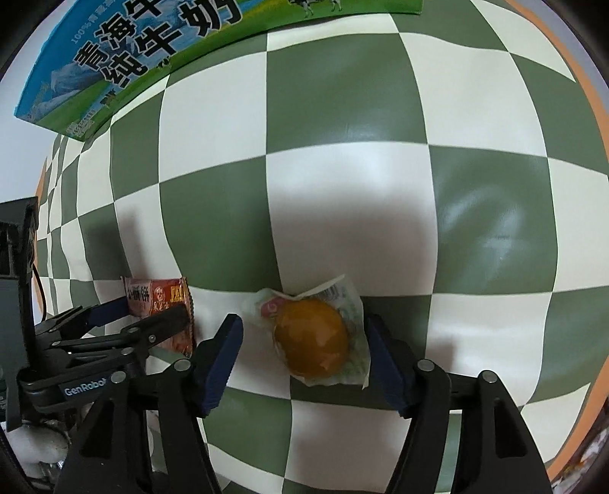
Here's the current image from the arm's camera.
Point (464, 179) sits eight centimetres from the camera.
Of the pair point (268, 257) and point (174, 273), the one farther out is point (174, 273).
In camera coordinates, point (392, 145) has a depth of nine centimetres.
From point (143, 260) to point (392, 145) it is eighteen centimetres.
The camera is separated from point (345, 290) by eleven centimetres.
